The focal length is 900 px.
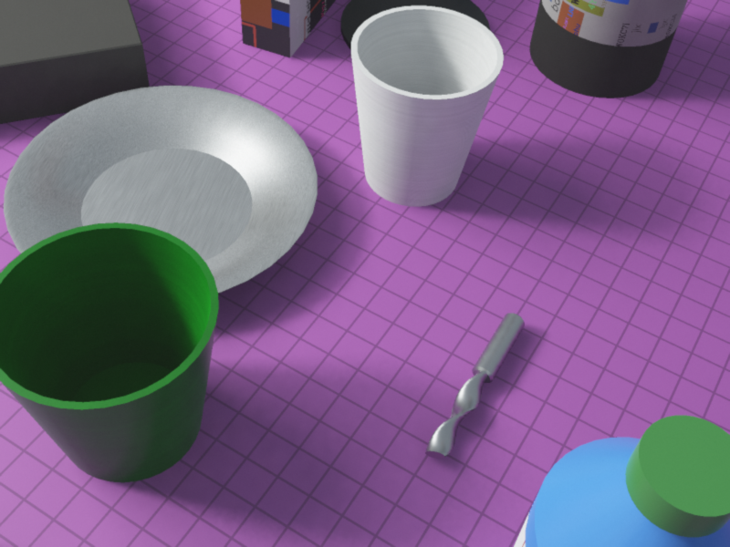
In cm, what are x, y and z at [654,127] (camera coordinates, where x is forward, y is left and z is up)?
(56.1, -18.1, 9.1)

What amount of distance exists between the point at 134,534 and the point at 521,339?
0.671 feet

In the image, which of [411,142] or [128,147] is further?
[128,147]

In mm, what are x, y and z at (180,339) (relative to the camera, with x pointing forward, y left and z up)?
(404, 83, -30)

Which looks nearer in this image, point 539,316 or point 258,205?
point 539,316

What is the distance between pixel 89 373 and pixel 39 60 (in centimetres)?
19.8

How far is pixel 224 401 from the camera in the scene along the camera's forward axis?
419mm

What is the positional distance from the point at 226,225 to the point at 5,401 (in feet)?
0.468

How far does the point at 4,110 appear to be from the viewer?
1.720 feet

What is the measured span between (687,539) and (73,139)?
39.0 cm

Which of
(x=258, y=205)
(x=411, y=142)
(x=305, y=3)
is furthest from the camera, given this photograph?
(x=305, y=3)

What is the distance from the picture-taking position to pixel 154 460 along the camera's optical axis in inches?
14.89

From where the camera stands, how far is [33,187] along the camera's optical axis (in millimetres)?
477

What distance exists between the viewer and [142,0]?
0.618 m

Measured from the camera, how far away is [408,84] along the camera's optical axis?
0.510m

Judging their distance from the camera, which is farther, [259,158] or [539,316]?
[259,158]

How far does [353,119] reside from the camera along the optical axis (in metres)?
0.550

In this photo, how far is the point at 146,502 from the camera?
0.385 m

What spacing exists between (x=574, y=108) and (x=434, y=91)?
0.357ft

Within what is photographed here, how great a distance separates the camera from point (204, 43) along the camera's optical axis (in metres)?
0.591

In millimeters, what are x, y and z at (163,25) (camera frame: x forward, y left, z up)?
(601, 134, 166)

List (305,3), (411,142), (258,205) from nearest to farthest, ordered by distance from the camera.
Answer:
1. (411,142)
2. (258,205)
3. (305,3)

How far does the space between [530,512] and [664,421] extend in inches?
2.46
